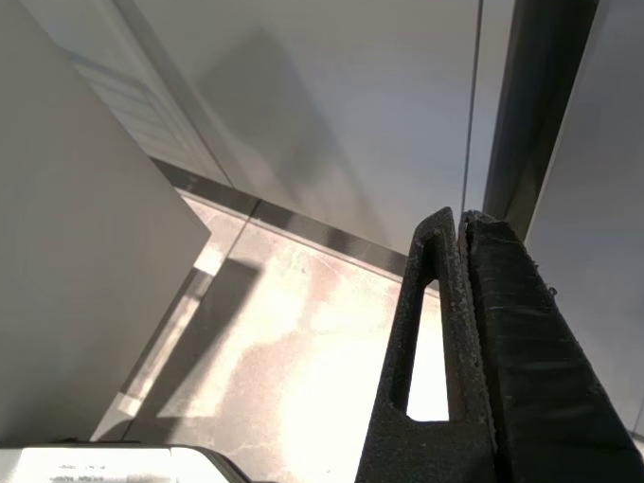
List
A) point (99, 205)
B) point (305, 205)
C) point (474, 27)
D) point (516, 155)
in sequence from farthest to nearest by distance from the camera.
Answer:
point (305, 205) → point (99, 205) → point (516, 155) → point (474, 27)

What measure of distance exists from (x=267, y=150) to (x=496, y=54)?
331mm

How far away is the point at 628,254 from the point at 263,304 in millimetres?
612

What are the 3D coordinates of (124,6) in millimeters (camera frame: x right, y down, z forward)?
(-160, -193, 532)

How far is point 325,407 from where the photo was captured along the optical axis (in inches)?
31.60

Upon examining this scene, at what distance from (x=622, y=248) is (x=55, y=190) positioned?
45.4 cm

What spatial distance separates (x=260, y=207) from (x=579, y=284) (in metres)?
0.61

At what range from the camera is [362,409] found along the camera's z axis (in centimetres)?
79.6

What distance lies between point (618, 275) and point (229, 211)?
68.5 centimetres

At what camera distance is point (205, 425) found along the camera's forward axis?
822 mm

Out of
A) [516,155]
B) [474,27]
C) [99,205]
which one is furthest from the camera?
[99,205]

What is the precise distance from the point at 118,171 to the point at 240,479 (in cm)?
31.0

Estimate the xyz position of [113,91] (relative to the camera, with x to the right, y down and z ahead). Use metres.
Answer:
(-0.228, -0.166, 0.719)

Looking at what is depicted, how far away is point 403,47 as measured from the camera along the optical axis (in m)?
0.40

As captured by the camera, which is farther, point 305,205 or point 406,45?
point 305,205

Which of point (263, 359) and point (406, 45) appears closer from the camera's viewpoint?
point (406, 45)

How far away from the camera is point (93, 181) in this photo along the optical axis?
0.59 m

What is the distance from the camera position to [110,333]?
69.2 centimetres

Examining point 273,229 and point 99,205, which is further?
point 273,229

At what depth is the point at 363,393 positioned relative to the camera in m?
0.81

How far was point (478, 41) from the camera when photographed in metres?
0.36

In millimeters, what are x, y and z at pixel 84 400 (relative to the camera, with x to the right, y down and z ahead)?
(-251, 171, 689)

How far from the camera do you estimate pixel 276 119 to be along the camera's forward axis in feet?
1.91
